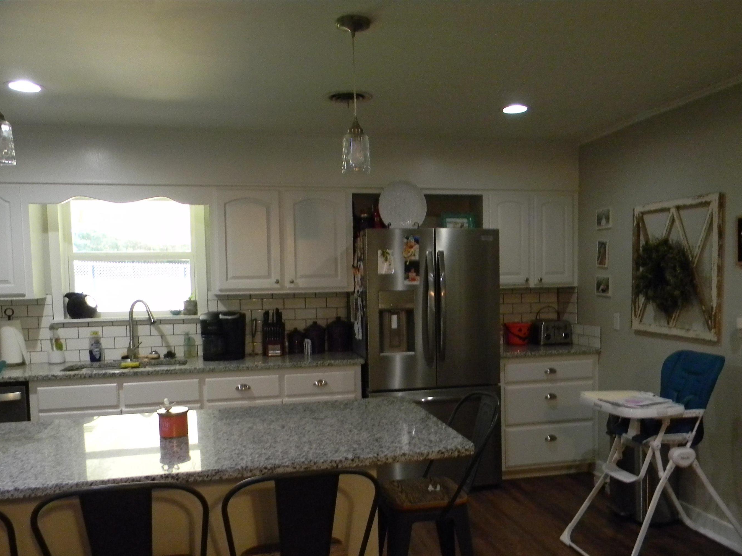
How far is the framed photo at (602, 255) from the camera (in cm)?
479.4
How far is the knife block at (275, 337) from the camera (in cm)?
484.3
